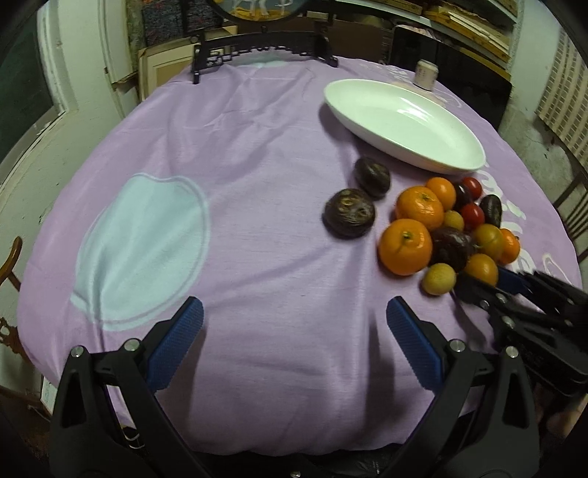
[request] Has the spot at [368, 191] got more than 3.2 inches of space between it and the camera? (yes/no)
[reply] Yes
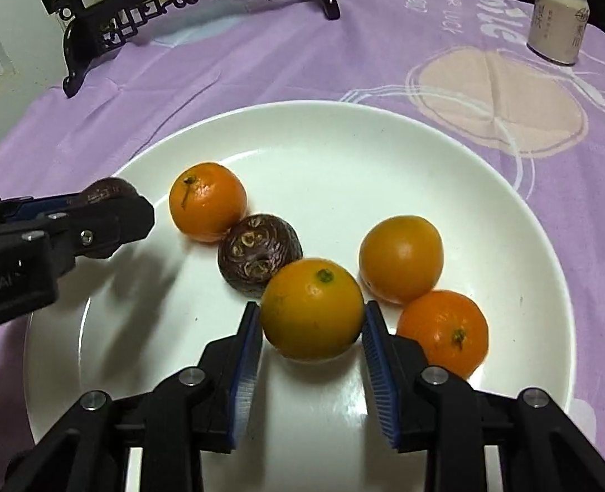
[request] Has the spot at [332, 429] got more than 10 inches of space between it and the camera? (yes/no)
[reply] No
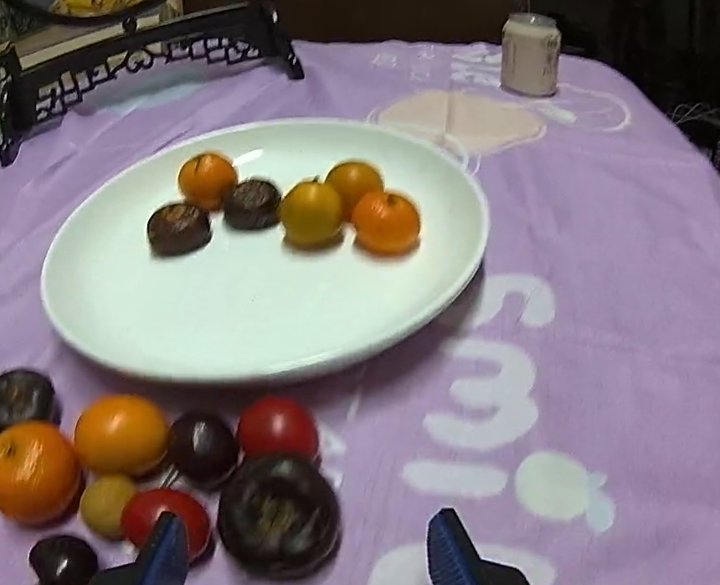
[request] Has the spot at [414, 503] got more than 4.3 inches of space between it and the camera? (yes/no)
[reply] Yes
